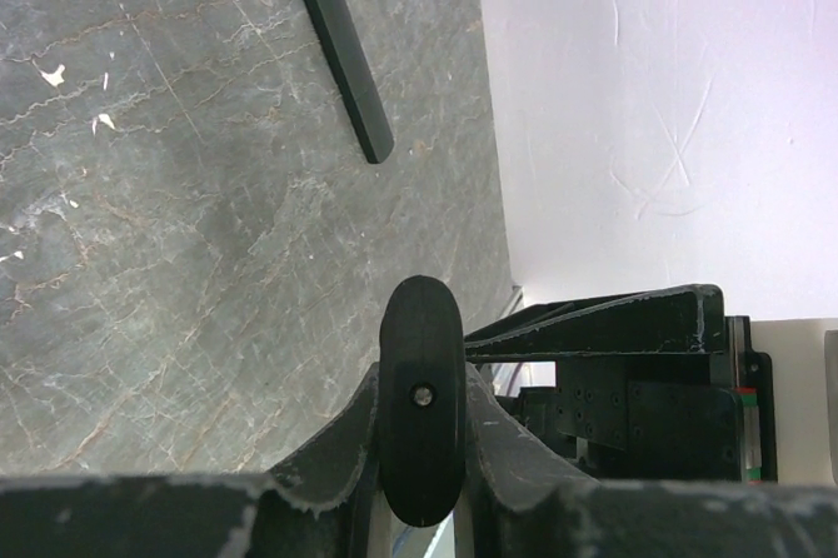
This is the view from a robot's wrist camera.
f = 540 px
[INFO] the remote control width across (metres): 0.015
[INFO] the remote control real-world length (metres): 0.044
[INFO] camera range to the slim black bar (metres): 0.403
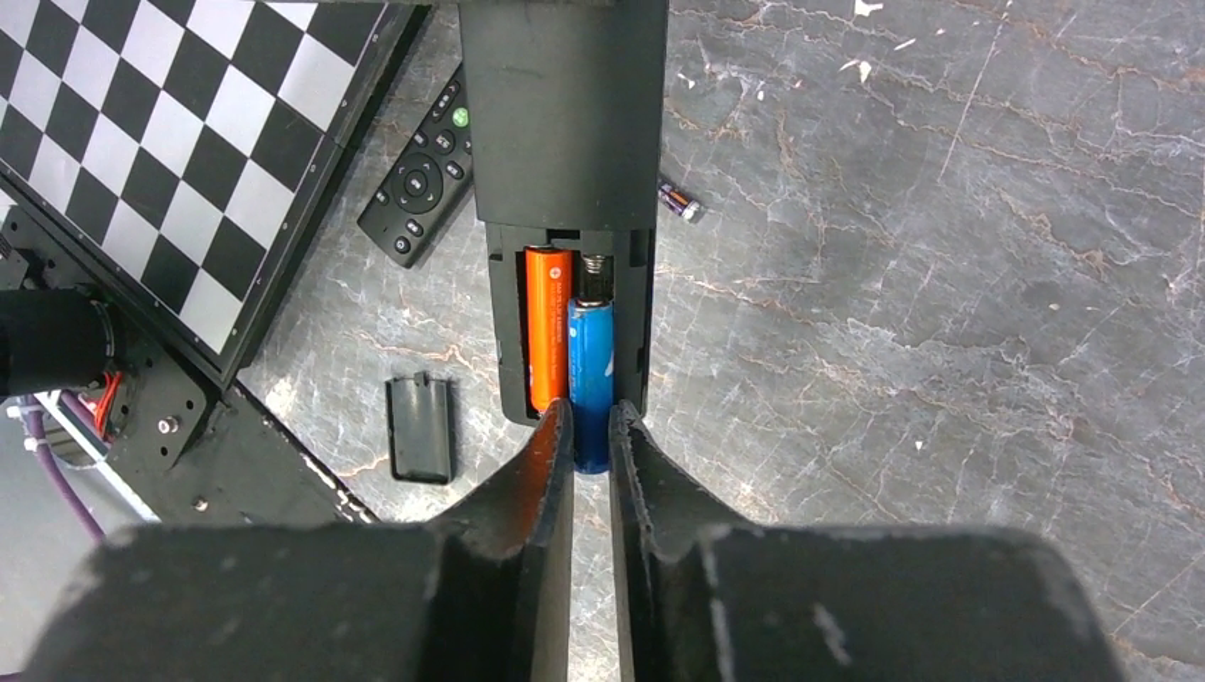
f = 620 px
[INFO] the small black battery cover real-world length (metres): 0.060
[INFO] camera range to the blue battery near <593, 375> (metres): 0.135
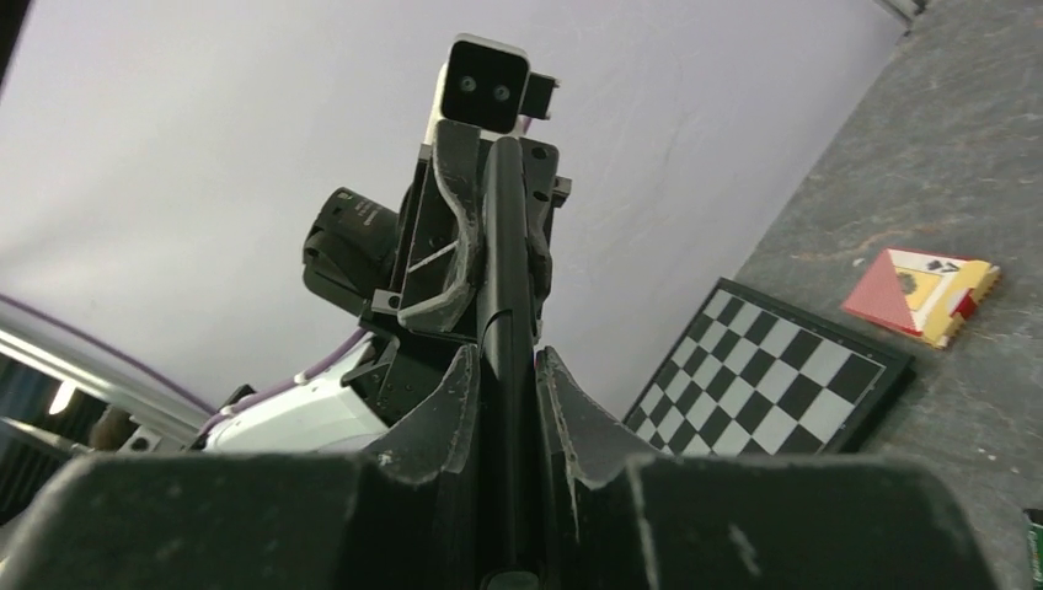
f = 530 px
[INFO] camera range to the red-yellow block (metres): 0.387
